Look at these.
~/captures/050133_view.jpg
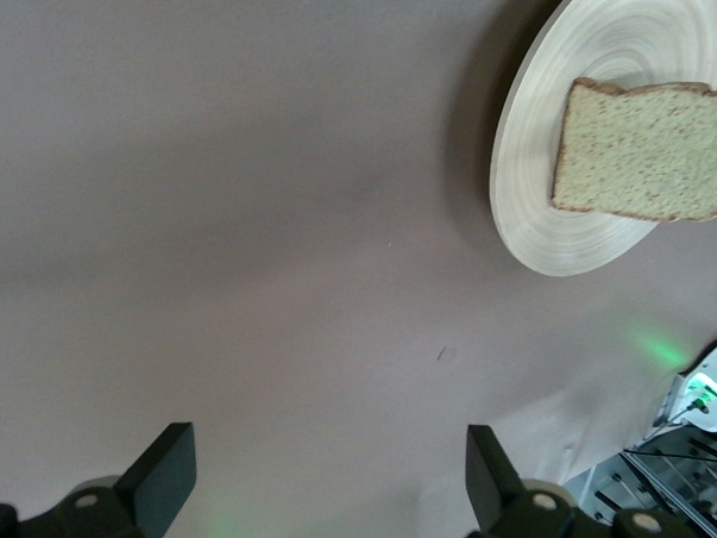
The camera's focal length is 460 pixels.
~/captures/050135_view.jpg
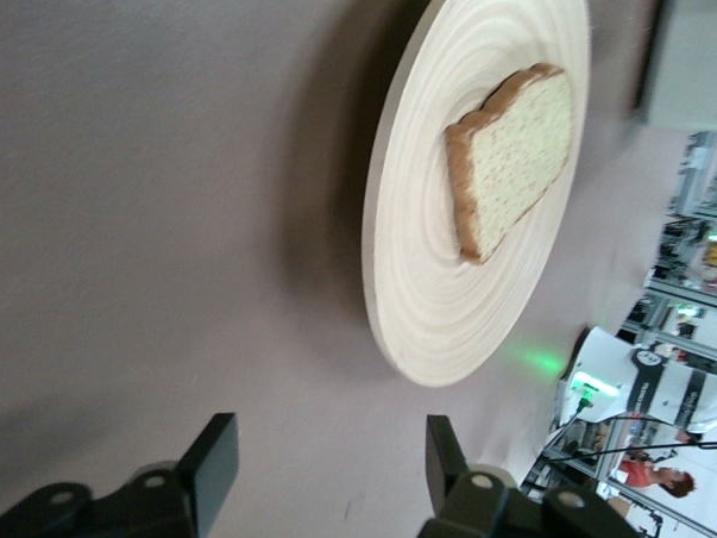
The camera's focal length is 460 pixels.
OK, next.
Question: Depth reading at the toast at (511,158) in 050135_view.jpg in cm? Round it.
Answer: Around 34 cm

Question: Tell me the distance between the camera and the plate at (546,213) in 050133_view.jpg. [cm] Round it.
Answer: Around 45 cm

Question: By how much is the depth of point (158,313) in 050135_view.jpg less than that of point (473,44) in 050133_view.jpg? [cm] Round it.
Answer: 16 cm

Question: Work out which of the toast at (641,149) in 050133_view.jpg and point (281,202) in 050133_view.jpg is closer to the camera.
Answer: Point (281,202) in 050133_view.jpg

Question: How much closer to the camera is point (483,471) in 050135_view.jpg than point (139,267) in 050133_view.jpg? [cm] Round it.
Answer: 22 cm

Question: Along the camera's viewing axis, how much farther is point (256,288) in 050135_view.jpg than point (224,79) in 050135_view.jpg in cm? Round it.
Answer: Around 5 cm

